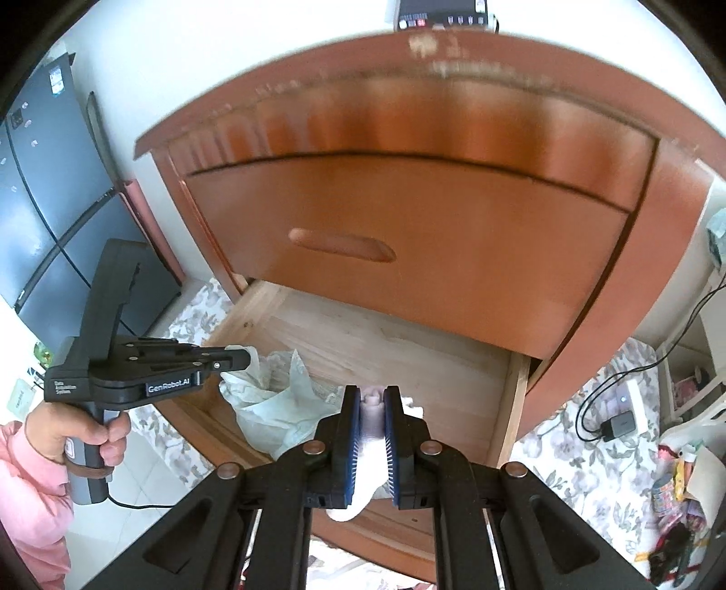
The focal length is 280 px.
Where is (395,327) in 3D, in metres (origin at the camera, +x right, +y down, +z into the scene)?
(0.037, 0.011, 0.376)

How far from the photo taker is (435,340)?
355 millimetres

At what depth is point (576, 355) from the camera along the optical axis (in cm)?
17.6

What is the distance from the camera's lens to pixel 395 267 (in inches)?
8.18

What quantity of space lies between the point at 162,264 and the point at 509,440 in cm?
182.2

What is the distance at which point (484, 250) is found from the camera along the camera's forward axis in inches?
6.28

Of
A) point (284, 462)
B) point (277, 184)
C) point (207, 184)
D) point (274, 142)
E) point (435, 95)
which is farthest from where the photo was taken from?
point (207, 184)

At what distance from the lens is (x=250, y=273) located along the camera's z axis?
0.323 m

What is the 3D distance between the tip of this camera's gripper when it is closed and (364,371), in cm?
21.7

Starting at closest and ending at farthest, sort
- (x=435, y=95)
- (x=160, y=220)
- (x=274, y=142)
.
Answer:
1. (x=435, y=95)
2. (x=274, y=142)
3. (x=160, y=220)

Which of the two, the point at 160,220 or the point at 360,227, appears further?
the point at 160,220

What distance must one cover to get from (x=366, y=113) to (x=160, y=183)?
1381mm

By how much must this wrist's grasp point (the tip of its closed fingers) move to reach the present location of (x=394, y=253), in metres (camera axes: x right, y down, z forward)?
(0.018, -0.084, 0.068)

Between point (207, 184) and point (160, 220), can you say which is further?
point (160, 220)

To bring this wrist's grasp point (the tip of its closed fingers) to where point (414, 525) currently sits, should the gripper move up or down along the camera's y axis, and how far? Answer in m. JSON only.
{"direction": "down", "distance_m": 0.171}

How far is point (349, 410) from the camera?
0.317 feet

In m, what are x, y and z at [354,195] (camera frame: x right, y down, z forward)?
(-0.009, -0.082, 0.172)

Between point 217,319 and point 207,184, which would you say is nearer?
point 207,184

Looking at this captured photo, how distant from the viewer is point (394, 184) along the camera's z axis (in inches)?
6.02

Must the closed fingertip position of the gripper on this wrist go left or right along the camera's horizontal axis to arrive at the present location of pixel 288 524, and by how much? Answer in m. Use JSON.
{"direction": "left", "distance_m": 0.019}

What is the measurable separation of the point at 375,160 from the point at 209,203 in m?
0.201

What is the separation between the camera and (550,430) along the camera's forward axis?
0.393 meters

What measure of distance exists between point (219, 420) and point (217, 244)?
230 millimetres

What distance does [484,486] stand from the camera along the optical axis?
0.213 ft

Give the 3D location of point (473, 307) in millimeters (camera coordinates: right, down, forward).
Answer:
(80, -9, 202)

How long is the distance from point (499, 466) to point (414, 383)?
15.1 cm

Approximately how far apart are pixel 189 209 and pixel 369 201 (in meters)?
0.237
